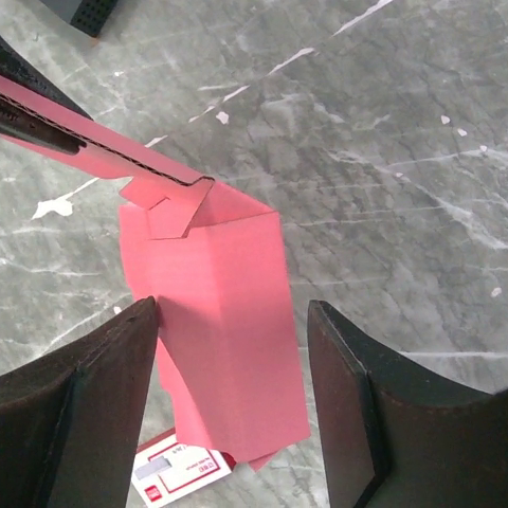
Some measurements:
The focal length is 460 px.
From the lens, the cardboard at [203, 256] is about 14cm away.
